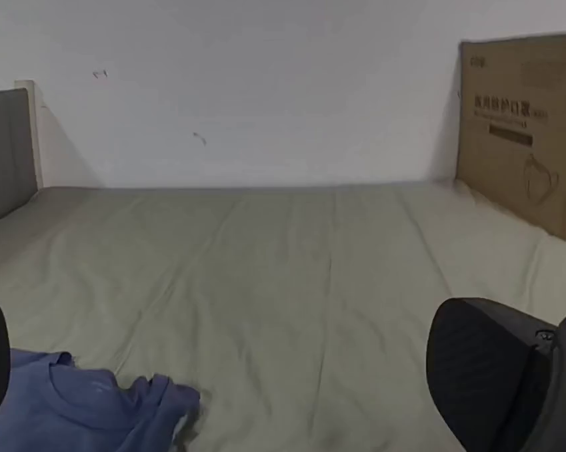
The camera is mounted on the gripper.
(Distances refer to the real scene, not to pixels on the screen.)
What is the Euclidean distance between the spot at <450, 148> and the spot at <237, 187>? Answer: About 78.2 cm.
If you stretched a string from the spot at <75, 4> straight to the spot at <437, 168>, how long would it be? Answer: Looks like 140.0 cm.
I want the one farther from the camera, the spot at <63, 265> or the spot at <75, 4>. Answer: The spot at <75, 4> sits farther back.
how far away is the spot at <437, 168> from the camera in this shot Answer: Depth: 132.4 cm.
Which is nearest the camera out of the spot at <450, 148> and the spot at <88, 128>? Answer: Should be the spot at <88, 128>.
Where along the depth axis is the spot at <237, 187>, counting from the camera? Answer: I'd estimate 124.0 cm.
